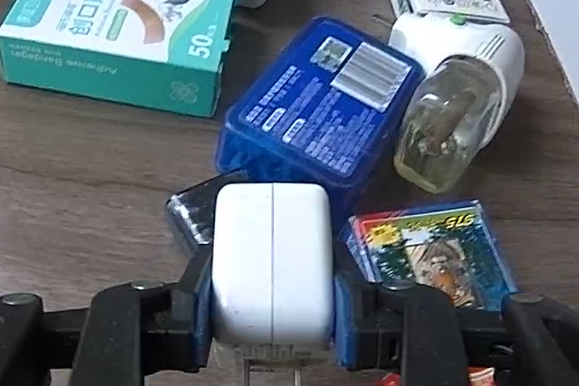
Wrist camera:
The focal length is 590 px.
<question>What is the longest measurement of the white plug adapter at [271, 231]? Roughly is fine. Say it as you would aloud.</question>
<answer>Forty millimetres.</answer>
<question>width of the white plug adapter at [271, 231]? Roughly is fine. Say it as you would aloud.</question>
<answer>Twenty-six millimetres.</answer>
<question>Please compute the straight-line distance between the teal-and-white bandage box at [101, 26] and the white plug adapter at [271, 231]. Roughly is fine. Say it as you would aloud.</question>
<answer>One hundred fifty millimetres.</answer>
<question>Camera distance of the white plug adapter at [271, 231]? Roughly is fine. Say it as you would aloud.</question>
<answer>One hundred twenty-nine millimetres.</answer>
